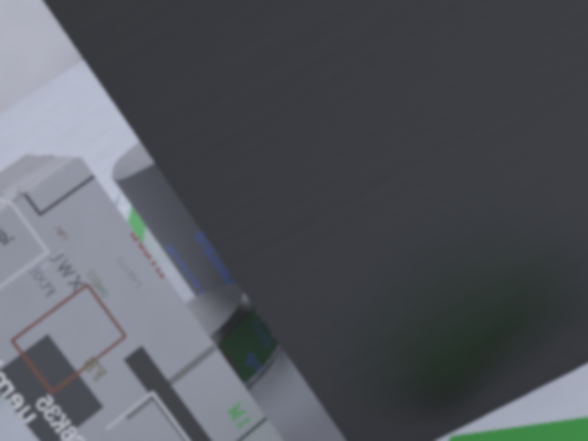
Is the box seen at (115, 381) or is the spot at pixel (86, 106) the farther one from the camera?
The spot at pixel (86, 106)
Is the distance from the camera to the spot at pixel (576, 256) smaller than the distance from the camera to the spot at pixel (142, 186)?
Yes
How long would a straight line from the box seen at (115, 381) to the spot at pixel (576, 256) be (inches)? Roughly is fine.
7in
How much is the distance from the spot at pixel (317, 354) to the spot at pixel (142, 186) (inches)? Roughly is fine.
10in
Compute the norm of the vector from the spot at pixel (190, 199) to the spot at pixel (86, 106). Answer in inches. Roughly is fine.
70in
If I'm looking through this camera, how far away is the spot at pixel (236, 325) (inches)? Roughly is fine.
23in
Please report the distance between the lens and the spot at pixel (129, 254). Answer in inches. Roughly is fine.
16in
